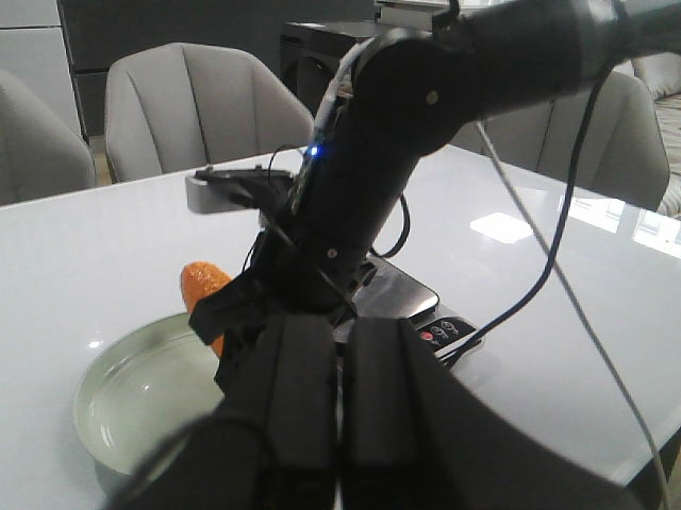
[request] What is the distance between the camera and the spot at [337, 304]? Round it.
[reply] 0.33 m
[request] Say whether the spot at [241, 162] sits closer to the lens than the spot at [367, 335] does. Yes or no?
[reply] no
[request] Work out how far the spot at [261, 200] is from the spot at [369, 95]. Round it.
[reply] 0.11 m
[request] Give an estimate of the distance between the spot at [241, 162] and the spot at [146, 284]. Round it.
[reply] 0.44 m
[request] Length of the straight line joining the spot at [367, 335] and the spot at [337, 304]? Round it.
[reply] 0.23 m
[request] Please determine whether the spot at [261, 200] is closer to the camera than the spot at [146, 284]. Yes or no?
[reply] yes
